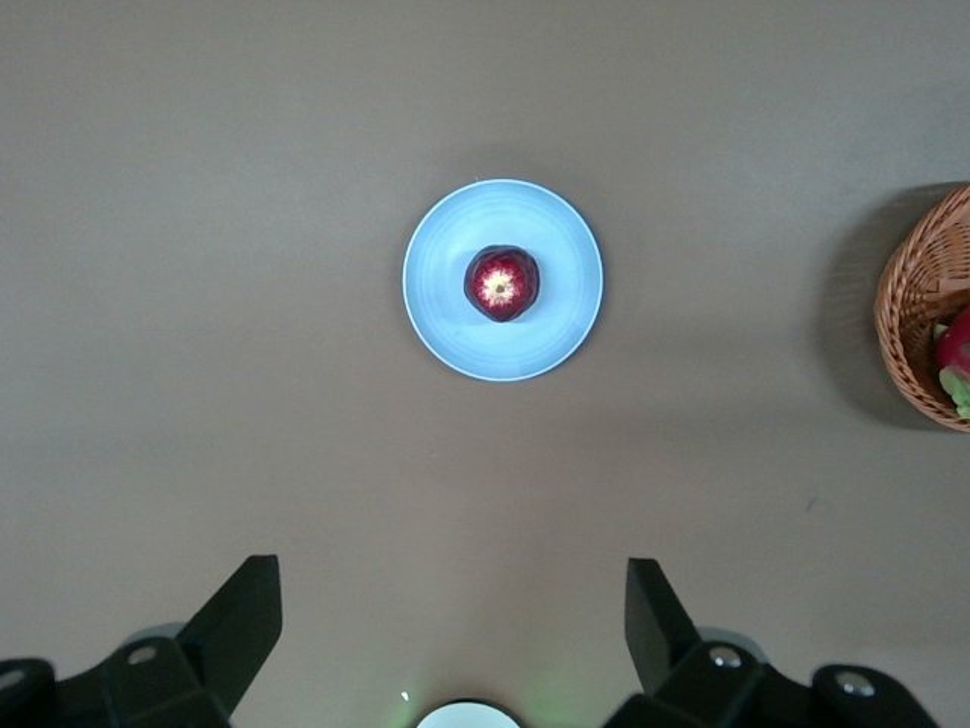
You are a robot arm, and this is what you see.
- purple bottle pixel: No purple bottle visible
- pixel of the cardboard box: Not in view
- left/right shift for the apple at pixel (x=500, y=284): 2 cm right
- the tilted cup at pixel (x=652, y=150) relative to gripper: Not in the image
